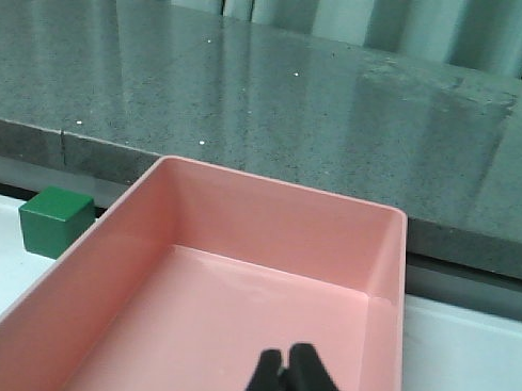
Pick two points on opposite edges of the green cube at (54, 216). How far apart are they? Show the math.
Actual span ≈ 7.2 cm
Edge pixels: (24, 246), (77, 194)
Span in the image = √((77 − 24)² + (246 − 194)²) = 74 px
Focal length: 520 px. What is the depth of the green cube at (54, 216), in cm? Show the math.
Depth = focal length × actual span / span in the image = 520 × 7.2 / 74 = 50.6 cm
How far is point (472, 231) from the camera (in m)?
0.502
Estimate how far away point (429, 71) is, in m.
0.976
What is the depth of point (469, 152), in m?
0.670
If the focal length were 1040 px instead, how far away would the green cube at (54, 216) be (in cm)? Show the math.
Depth = focal length × actual span / span in the image = 1040 × 7.2 / 74 = 101.2 cm
